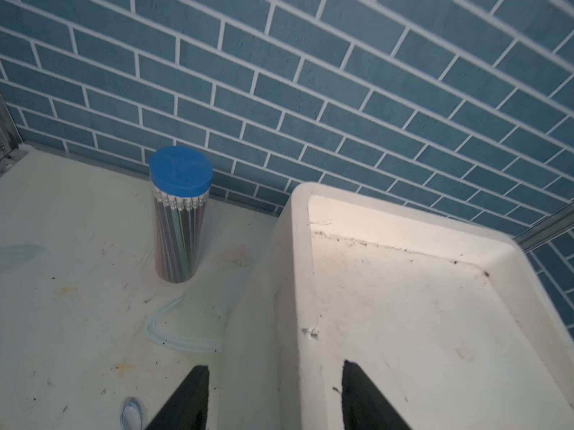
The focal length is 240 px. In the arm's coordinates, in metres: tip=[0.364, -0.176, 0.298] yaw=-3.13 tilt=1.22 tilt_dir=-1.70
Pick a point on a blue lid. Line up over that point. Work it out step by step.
Blue lid: pixel (181, 171)
Spot straight below the gripper: (190, 429)
Offset right in the image ≈ -0.076 m
Offset up in the image ≈ 0.197 m
Image right, in the arm's axes = (cos(yaw), sin(yaw)) = (cos(-3.13), sin(-3.13)) = (-1.000, -0.012)
Image up, in the arm's axes = (-sin(yaw), cos(yaw)) = (0.012, -1.000)
Move = offset right × image right + offset up × image up = -0.076 × (-1.000, -0.012) + 0.197 × (0.012, -1.000) = (0.078, -0.196) m
Goal = tip + move = (0.364, -0.176) + (0.078, -0.196) = (0.442, -0.372) m
Distance to move = √(0.078² + (-0.196)²) = 0.211 m
Already lined up (within 0.02 m)? 0.211 ≥ 0.02, so no
